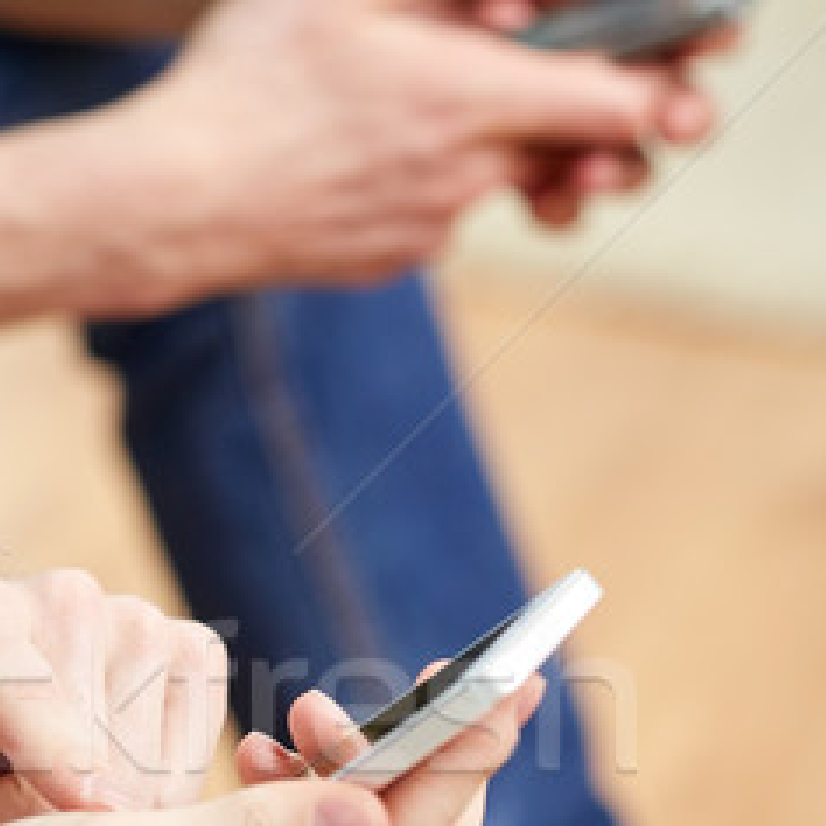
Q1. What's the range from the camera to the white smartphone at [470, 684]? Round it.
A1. 3ft

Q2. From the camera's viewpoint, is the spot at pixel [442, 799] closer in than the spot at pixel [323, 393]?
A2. Yep

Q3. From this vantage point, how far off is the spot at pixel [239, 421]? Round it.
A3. 4ft

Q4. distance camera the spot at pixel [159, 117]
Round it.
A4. 4ft

